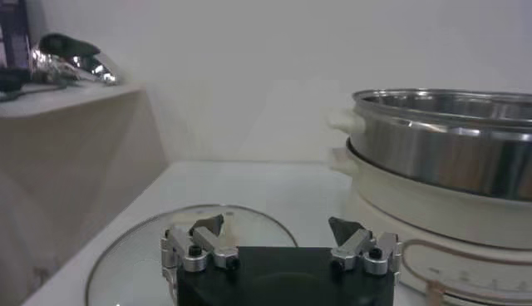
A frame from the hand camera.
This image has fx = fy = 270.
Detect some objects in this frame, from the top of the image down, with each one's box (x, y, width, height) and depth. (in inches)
- stainless steel steamer pot: [348, 89, 184, 112], 9.5 in
- white electric cooker: [329, 90, 203, 215], 10.4 in
- glass pot lid: [85, 205, 212, 101], 14.7 in

